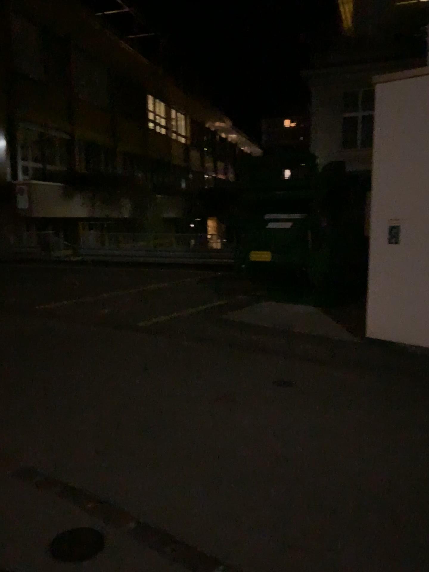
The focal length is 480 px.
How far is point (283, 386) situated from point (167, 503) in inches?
88.8

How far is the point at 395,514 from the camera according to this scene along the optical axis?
2.69 meters

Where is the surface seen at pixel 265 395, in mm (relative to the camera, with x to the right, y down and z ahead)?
(494, 1093, 4500)

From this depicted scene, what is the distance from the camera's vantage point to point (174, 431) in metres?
3.68

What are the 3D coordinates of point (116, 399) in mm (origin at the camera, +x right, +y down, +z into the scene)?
(-878, 1085, 4301)

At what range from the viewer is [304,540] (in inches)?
95.9

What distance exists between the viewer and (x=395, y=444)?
3.54 meters

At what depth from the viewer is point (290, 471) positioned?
311 centimetres

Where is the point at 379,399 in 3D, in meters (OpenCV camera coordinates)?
(1.55, 1.12, 4.45)

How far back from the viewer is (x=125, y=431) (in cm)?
367

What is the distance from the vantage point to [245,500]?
277 centimetres

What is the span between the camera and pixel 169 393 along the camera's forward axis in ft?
14.8

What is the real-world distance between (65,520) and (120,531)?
12.7 inches

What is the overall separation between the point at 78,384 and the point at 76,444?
131cm

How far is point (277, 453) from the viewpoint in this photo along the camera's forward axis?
132 inches
